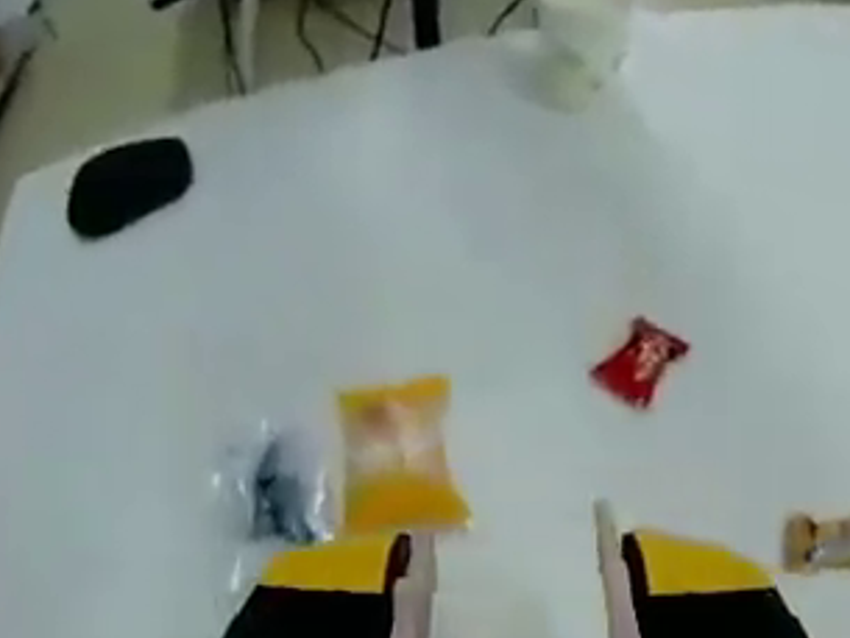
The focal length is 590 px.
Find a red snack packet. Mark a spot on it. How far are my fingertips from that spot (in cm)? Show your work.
Where the fingertips would meet: pixel (564, 501), depth ≈ 12.8 cm
Red snack packet: pixel (634, 366), depth ≈ 27.0 cm
Forward = object depth - fingertip depth = 27.0 - 12.8 = 14.2 cm
Right of the fingertips ≈ 4.4 cm
Down from the fingertips ≈ -0.6 cm
Distance = √(forward² + right² + down²) = √(14.2² + 4.4² + (-0.6)²) = 14.9 cm
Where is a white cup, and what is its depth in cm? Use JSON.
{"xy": [583, 4], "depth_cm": 36.3}
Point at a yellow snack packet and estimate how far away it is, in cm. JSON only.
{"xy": [391, 427], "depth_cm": 23.4}
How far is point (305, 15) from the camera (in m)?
2.15
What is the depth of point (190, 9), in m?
2.26
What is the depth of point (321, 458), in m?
0.24
